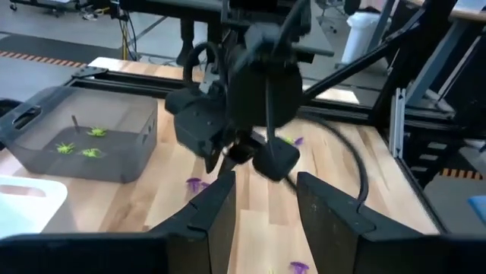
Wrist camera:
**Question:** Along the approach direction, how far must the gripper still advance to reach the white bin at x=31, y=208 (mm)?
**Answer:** Around 151 millimetres.

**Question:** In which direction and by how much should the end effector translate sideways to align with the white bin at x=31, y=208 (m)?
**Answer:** Left: 0.270 metres.

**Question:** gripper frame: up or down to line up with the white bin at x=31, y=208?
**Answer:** Down.

